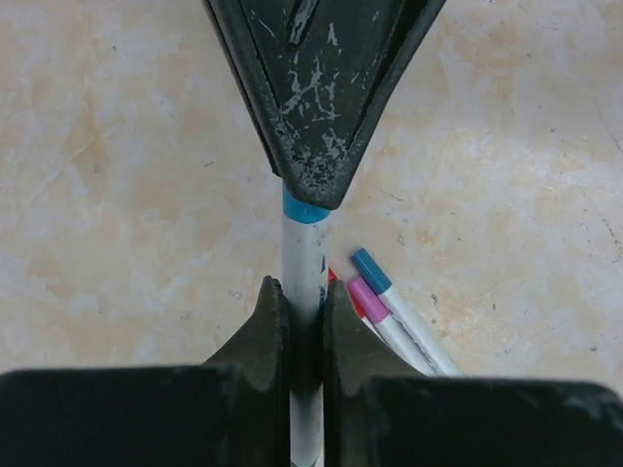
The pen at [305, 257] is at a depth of 11.2cm.
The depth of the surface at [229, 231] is 29.1cm.
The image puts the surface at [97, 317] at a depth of 30.0cm.
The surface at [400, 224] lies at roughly 27.9cm from the camera.
